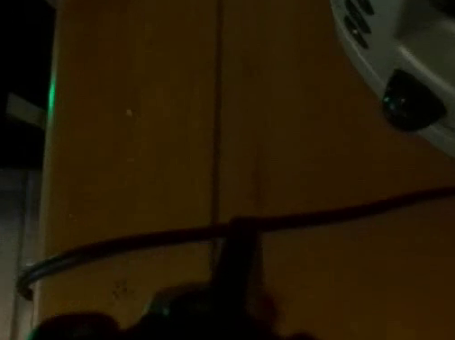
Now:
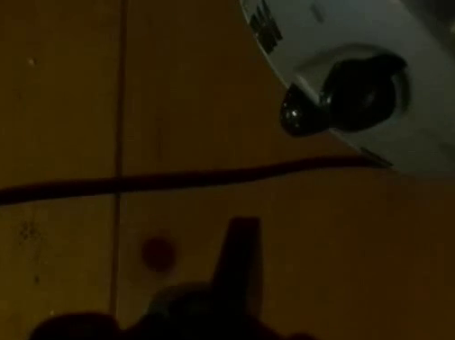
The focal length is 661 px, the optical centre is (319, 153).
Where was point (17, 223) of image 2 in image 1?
[110, 282]
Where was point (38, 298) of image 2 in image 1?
out of view
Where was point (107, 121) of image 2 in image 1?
[203, 167]
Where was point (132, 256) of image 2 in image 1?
hidden
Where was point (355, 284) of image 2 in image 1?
out of view
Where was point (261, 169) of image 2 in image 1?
[369, 207]
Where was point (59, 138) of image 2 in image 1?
[155, 188]
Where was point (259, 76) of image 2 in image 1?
[358, 106]
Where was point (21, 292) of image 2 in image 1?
out of view
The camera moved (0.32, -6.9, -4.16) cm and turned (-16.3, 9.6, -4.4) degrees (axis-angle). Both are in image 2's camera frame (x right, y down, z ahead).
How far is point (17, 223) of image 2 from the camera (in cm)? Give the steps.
In image 1: (110, 282)
Lens distortion: small
Without the rotation = (110, 282) rotated by (16.3, -9.6, 4.4) degrees = (-20, 72)
Shift in y = 72 - 223 = -151 px
Pixels from centre = 72 - 153 = -81 px
Depth = (focal length × move down - pixels from centre × move ahead) / shift = (661 × (-6.9) - (-81) × (-4.16)) / (-151) = (-4560.9 - 336.96) / (-151) = -4897.86 / (-151) = 32.4 cm
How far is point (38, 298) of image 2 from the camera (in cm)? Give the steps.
In image 1: out of view, so can't triangulate
Estimated depth ≈ 33.1 cm
